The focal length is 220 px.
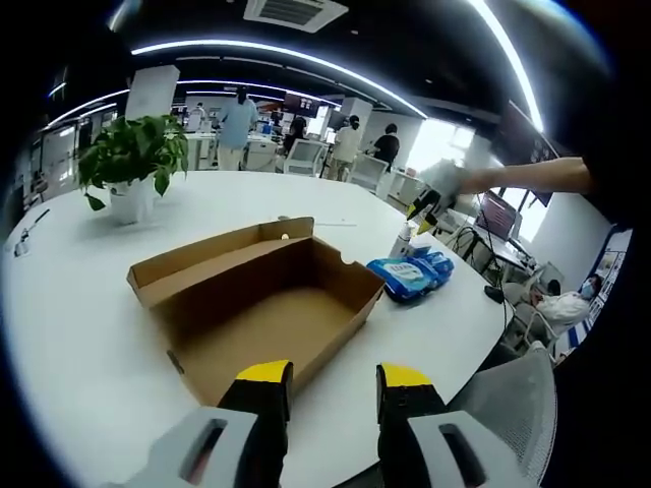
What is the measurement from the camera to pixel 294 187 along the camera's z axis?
0.895m

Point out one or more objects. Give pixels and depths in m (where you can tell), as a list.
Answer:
- round white worktop (71, 305)
- blue wipes pack (409, 273): 0.461 m
- small clear bottle (404, 242)
- shoe box (267, 307): 0.325 m

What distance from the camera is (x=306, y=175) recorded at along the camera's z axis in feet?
8.870

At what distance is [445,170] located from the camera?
1.281 ft

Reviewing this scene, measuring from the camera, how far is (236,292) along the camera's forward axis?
0.910ft

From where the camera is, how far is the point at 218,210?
1.778 feet

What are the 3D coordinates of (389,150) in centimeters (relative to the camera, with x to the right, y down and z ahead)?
(79.0, -167.1, 276.1)

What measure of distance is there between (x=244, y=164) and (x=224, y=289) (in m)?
2.950

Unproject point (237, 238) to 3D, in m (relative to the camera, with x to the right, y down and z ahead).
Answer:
(-0.202, -0.055, 0.409)

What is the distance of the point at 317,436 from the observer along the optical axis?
0.614 feet

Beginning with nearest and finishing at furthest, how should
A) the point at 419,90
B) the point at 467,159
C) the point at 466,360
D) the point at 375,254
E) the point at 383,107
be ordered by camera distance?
the point at 466,360
the point at 375,254
the point at 419,90
the point at 467,159
the point at 383,107

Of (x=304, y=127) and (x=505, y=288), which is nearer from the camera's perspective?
(x=505, y=288)

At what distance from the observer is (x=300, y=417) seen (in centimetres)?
20.3

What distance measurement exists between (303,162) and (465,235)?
2217 millimetres

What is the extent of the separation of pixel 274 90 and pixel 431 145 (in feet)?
14.452

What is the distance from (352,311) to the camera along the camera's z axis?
0.373 meters

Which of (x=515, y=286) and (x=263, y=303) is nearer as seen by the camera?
(x=263, y=303)

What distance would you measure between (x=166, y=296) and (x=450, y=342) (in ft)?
1.576
